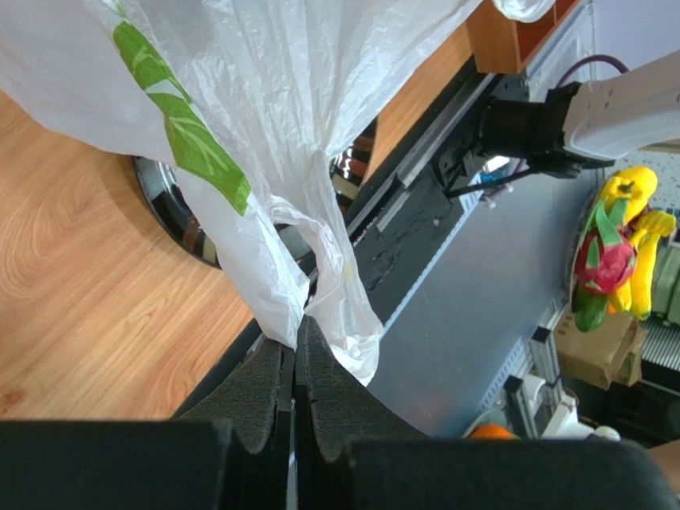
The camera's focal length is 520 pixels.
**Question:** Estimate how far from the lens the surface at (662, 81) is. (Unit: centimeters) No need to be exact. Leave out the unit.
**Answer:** 38

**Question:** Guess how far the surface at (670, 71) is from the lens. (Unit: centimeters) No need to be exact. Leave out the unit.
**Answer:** 37

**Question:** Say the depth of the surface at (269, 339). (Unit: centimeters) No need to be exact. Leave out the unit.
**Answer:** 12

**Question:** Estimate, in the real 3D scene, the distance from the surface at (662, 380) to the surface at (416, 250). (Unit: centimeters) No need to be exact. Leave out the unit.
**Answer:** 400

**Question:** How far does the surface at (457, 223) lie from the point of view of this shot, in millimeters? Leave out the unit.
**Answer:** 640

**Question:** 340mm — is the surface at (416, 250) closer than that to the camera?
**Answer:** No

